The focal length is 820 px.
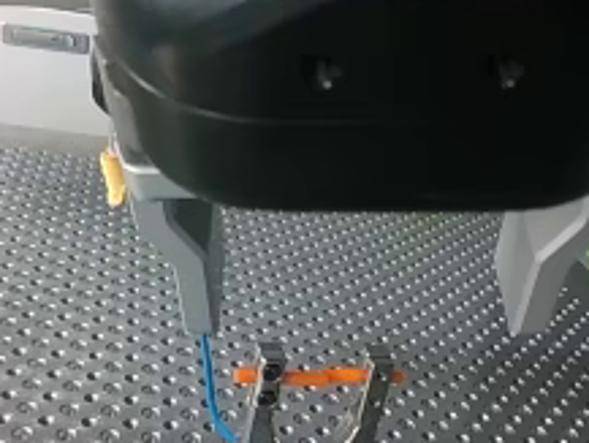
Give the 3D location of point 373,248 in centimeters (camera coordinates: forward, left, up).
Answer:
(67.2, -6.4, -2.2)

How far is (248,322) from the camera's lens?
0.53m

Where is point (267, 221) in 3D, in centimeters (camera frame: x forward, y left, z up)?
(68.3, 2.2, 0.0)

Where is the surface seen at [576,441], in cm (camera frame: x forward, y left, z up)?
(46.3, -16.1, -12.5)

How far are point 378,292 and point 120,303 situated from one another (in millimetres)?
189

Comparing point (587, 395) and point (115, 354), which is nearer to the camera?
point (115, 354)

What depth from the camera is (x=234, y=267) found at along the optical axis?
591 millimetres

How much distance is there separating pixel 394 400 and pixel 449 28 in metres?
0.41

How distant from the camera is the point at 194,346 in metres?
0.48

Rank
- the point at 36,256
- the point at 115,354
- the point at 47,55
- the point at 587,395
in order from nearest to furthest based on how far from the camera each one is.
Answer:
the point at 115,354 < the point at 587,395 < the point at 36,256 < the point at 47,55

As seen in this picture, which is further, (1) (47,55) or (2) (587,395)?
(1) (47,55)

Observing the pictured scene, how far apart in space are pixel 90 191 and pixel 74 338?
8.96 inches

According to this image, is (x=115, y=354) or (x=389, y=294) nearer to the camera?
(x=115, y=354)

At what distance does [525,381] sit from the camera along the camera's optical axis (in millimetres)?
516

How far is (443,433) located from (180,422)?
14.5 cm

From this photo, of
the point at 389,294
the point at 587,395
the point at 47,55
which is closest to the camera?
the point at 587,395

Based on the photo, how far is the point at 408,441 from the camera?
43.5 centimetres

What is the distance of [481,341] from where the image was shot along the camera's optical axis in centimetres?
55.5

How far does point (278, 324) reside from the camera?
529 mm

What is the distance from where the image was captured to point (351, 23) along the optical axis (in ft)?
0.26

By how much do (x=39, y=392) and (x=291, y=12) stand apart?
0.38 m

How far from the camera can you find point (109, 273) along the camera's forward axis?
0.55 meters
